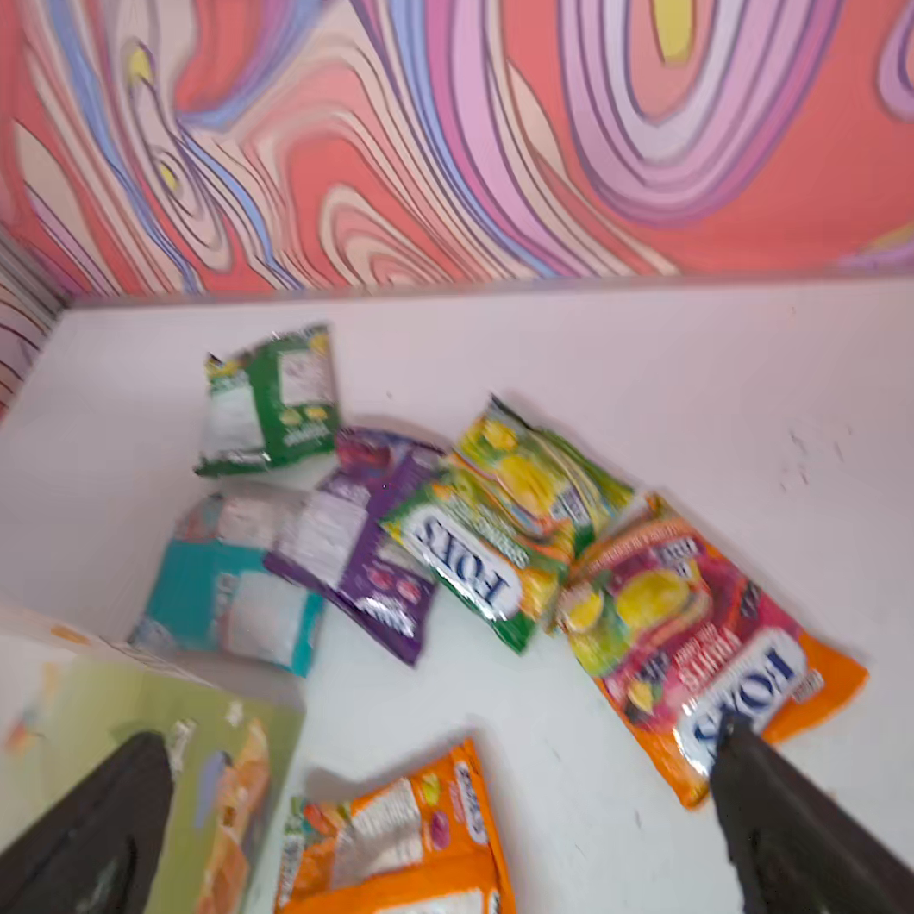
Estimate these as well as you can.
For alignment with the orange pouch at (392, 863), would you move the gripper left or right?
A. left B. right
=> A.
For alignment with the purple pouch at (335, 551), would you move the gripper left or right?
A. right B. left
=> B.
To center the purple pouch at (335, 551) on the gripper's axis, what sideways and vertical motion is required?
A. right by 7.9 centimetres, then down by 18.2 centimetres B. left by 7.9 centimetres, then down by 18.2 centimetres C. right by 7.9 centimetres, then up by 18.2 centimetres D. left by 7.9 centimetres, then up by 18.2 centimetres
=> B.
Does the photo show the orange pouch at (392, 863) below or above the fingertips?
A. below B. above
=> A.
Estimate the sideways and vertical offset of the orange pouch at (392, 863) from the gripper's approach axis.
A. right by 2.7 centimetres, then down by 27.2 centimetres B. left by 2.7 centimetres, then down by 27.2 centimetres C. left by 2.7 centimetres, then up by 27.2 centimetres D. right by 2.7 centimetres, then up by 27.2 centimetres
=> B.
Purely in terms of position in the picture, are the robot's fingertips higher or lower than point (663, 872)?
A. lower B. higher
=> B.
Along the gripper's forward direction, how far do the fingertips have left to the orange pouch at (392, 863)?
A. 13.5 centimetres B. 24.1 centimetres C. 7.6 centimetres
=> A.
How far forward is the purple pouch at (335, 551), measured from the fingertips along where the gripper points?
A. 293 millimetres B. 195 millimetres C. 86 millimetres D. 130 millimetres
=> A.
